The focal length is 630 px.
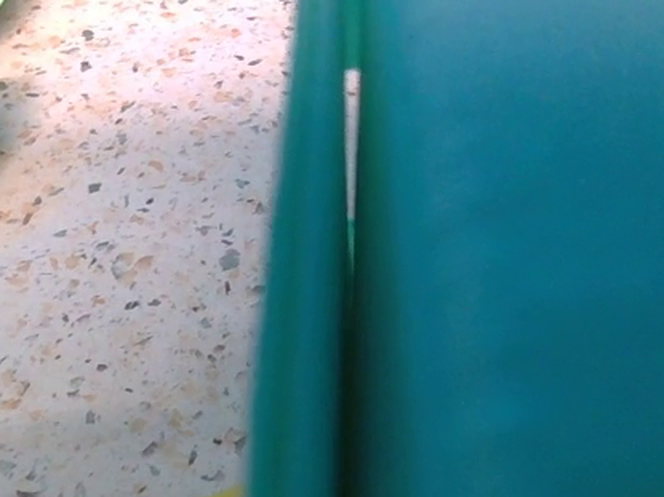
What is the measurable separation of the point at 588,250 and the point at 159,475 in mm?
91

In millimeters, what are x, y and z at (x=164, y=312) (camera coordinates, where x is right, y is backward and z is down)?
(-35, -130, 13)

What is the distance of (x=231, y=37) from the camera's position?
0.170 metres

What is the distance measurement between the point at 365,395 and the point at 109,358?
0.174 feet

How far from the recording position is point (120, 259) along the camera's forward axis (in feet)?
0.449

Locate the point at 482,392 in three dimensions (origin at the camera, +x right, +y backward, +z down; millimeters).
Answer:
(26, -107, 25)

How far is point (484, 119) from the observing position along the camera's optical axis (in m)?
0.135

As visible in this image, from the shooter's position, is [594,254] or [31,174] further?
[31,174]

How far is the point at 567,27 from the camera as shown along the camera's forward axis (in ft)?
0.478

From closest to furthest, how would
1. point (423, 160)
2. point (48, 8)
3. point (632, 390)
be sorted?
point (632, 390) → point (423, 160) → point (48, 8)

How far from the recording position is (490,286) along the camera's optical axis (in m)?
0.116

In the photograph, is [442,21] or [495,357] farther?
[442,21]

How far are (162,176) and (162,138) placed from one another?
1.2 cm

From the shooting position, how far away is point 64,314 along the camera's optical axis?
13.1 cm

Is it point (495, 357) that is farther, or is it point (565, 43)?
point (565, 43)

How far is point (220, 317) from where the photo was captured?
0.129 meters

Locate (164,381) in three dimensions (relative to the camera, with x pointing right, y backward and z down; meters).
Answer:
(-0.033, -0.123, 0.026)

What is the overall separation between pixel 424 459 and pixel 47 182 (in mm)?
107

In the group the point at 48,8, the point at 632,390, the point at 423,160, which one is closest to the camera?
the point at 632,390

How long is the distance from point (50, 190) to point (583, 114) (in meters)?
0.122

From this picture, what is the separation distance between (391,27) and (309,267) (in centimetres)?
6.6

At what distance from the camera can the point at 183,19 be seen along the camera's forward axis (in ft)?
0.572

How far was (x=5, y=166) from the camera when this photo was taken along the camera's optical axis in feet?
0.496
